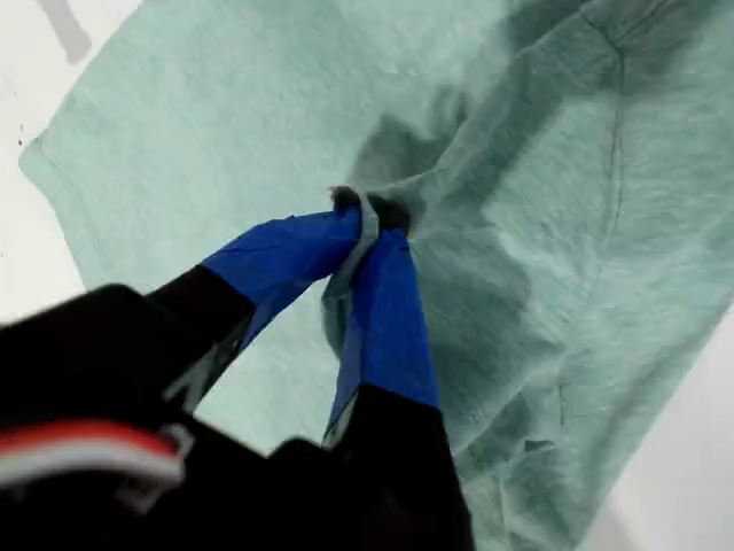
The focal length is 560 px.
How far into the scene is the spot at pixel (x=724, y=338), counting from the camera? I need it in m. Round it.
It's 0.13 m away.
